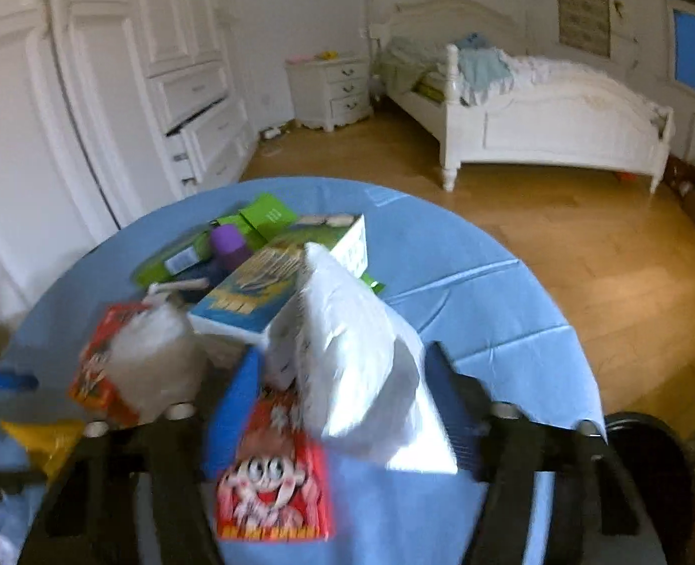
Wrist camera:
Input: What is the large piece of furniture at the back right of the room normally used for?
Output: sleeping on
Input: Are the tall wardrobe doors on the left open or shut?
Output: shut
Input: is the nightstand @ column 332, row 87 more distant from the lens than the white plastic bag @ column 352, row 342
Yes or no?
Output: Yes
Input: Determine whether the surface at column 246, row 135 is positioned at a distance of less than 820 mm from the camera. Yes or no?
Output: No
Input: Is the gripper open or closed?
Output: open
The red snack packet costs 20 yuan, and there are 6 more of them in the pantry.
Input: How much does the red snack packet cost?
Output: The red snack packet costs 20 yuan.
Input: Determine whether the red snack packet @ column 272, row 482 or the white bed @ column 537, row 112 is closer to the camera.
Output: red snack packet
